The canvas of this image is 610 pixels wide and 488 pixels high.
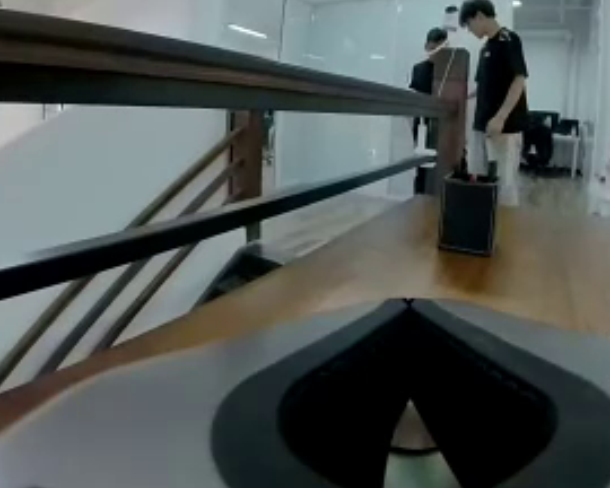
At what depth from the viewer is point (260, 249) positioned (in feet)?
8.595

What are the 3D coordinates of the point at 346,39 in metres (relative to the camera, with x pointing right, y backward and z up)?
(0.407, -3.802, 2.540)

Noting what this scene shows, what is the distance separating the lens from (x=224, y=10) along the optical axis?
10.413ft

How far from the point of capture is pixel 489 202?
1.570ft

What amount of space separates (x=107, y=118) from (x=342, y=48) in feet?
10.255

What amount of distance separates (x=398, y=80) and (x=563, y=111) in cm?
388.2

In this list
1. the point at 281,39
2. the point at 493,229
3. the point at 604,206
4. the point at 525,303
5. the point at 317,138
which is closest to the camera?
the point at 525,303

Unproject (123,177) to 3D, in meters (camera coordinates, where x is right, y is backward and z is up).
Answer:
(-1.071, -2.010, 0.330)

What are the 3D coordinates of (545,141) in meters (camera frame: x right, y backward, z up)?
(4.448, -5.134, 1.730)

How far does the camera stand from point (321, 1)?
3821 millimetres

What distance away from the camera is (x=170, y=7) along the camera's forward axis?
2.667 metres

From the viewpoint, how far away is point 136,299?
7.433 ft

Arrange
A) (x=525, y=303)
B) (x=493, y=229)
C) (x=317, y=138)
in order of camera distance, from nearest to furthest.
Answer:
(x=525, y=303) < (x=493, y=229) < (x=317, y=138)

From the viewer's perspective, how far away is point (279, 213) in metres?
0.631

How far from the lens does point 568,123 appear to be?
15.628 ft

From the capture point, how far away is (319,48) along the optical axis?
4091mm

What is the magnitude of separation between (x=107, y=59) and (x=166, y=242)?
0.229 metres

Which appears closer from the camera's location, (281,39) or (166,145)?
(166,145)

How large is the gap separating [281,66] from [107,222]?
1847 mm

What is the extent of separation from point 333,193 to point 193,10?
10.214 feet

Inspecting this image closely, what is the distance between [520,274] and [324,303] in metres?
0.281

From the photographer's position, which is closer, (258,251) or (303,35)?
(258,251)

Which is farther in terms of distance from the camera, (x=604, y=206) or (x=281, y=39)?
(x=281, y=39)
